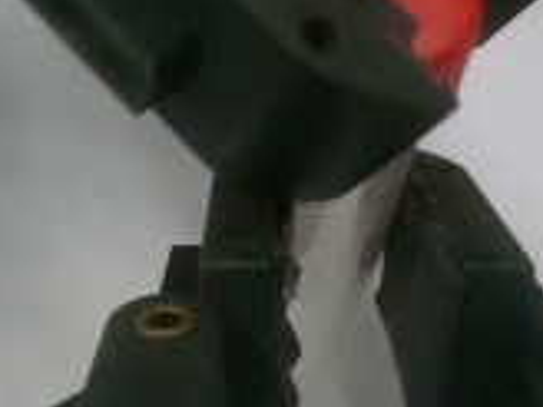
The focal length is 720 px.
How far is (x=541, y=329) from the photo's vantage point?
71 millimetres

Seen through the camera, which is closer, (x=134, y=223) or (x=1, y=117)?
(x=134, y=223)

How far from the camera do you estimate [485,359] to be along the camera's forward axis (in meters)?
0.08

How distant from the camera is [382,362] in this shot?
0.740 feet

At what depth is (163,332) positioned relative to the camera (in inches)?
2.77

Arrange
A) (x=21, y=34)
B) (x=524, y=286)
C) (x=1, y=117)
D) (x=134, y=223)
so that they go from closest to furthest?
(x=524, y=286), (x=134, y=223), (x=1, y=117), (x=21, y=34)

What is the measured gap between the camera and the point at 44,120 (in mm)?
281

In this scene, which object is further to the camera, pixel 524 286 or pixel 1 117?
pixel 1 117

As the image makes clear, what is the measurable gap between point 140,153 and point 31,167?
0.04 meters

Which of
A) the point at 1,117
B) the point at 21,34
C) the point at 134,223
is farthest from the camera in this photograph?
the point at 21,34

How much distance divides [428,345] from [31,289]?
18.4cm

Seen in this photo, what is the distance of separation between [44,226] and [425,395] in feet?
0.64

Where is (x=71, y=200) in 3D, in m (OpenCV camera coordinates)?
(-0.072, -0.001, 0.260)

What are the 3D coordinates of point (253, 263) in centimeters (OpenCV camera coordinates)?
(-0.2, 0.6, 7.4)

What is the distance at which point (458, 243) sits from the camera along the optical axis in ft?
0.26

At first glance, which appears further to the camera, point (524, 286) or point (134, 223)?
point (134, 223)

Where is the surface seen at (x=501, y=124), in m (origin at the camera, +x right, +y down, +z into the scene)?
(0.090, -0.031, 0.280)

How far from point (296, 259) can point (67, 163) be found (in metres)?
0.20

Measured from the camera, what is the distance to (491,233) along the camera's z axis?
8.1cm

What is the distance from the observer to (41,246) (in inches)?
9.80

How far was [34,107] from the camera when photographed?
0.29 metres

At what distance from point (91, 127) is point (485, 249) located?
226 millimetres
